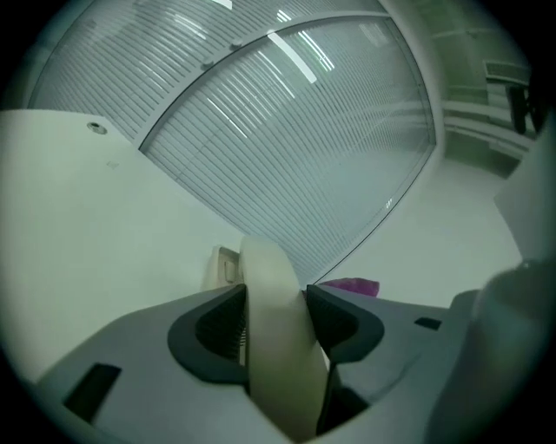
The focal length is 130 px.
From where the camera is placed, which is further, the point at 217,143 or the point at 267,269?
the point at 217,143

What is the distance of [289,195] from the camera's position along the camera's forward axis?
1.679 feet

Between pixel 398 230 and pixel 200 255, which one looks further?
pixel 398 230

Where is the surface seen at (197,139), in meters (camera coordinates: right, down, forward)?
(-0.257, -0.259, 0.333)

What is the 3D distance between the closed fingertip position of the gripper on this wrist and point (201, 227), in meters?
0.297

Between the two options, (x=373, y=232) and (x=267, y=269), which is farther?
(x=373, y=232)

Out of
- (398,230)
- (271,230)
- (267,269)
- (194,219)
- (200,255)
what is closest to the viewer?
(267,269)

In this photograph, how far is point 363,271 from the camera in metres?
0.690

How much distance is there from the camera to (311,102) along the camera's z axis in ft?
1.204

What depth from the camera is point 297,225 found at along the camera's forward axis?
23.29 inches

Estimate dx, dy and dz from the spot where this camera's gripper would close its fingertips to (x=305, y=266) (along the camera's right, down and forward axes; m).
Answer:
(0.146, 0.216, 0.636)

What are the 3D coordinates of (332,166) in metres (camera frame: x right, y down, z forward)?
(0.222, -0.230, 0.507)

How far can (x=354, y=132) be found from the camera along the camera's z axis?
1.498ft

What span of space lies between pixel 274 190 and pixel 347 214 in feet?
1.425

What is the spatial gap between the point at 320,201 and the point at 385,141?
0.509 metres

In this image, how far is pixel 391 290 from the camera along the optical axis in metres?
0.543

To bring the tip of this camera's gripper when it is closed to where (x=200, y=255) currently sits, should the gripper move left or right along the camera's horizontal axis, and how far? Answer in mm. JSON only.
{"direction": "left", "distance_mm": 175}

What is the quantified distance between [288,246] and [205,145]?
1.781 feet

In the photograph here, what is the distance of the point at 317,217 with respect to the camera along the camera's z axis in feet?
1.979

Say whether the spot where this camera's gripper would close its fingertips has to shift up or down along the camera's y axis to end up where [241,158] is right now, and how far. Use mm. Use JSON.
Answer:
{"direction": "up", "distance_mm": 263}

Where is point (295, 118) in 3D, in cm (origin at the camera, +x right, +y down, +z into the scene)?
(5.6, -35.8, 38.3)

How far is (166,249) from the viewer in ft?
0.611

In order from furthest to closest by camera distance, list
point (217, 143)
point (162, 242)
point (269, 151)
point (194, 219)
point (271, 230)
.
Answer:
point (271, 230) → point (269, 151) → point (217, 143) → point (194, 219) → point (162, 242)

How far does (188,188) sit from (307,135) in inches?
18.01

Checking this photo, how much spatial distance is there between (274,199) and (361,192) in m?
0.471

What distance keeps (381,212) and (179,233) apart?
103.9 centimetres

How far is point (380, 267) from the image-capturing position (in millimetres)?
644
